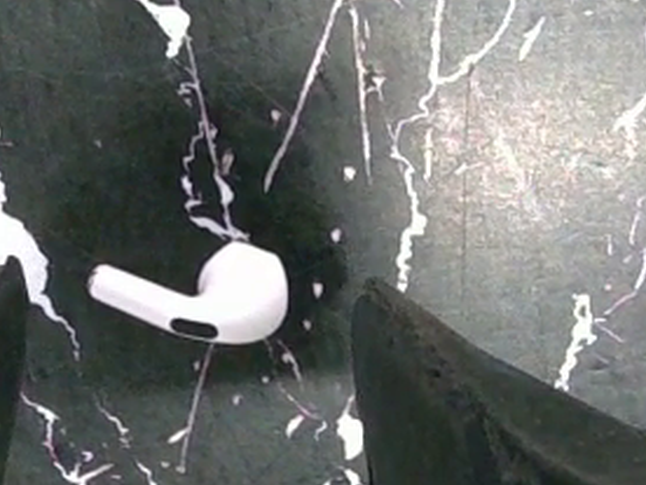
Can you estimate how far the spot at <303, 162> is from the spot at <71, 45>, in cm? approx. 4.2 centimetres
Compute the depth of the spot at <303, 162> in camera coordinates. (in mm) approx. 153 millimetres
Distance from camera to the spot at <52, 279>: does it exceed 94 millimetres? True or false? true
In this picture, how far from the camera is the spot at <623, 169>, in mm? approx. 159 millimetres
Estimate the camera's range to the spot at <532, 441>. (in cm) approx. 8.3 centimetres
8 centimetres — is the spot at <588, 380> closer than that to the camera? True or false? false
